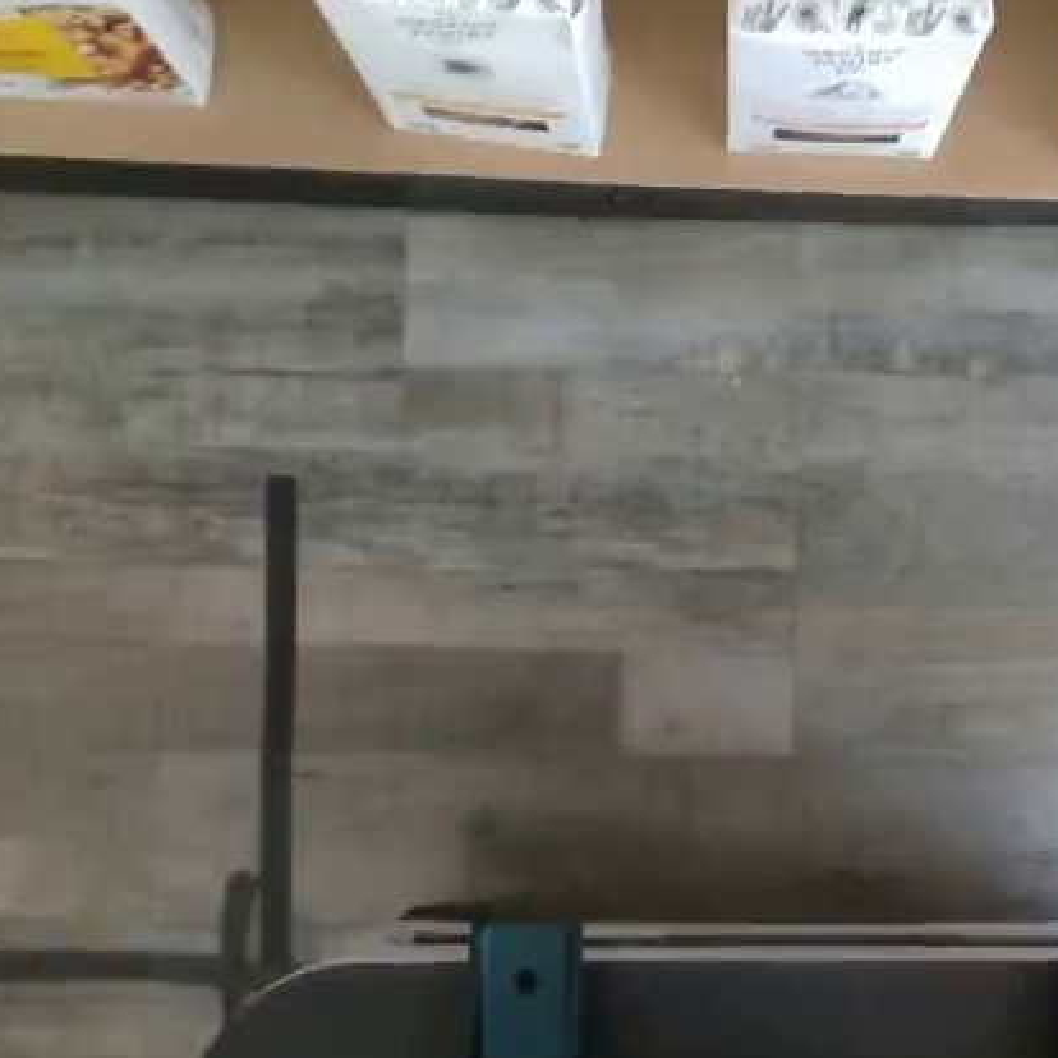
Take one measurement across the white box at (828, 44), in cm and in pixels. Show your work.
Real size ≈ 11.9 cm
Edges: (729, 44), (982, 44)
Apparent size = 982 - 729 = 253 px
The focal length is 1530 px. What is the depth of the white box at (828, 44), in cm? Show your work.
Distance = focal length × real size / apparent size = 1530 × 11.9 / 253 = 72.0 cm
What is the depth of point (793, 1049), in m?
0.612
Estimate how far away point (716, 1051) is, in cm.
61.2
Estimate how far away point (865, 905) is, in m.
0.936
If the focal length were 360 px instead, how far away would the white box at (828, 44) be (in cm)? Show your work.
Distance = focal length × real size / apparent size = 360 × 11.9 / 253 = 16.9 cm
